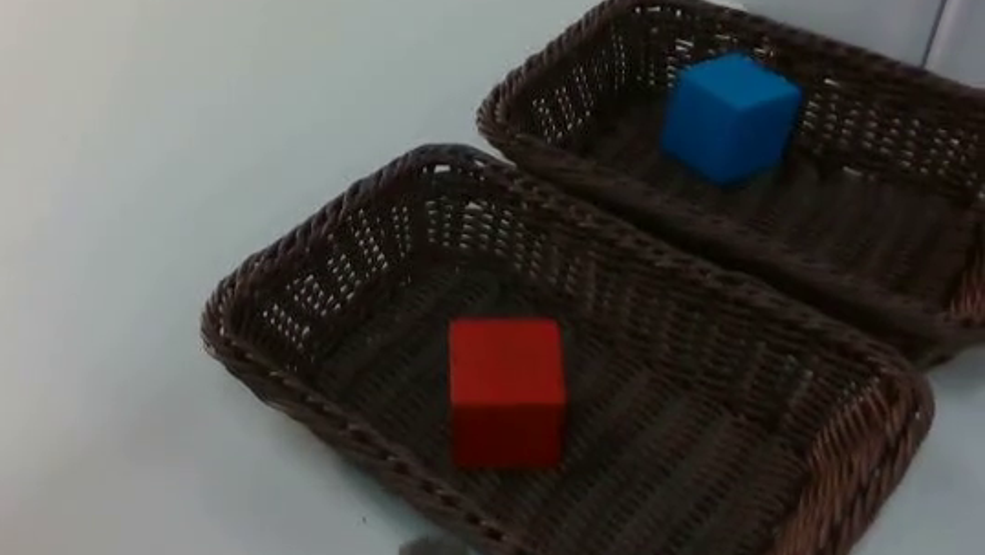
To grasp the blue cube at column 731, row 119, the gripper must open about 6.8 cm.
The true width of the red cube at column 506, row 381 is 4.9 cm.
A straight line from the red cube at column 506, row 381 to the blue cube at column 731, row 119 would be 22.8 cm long.
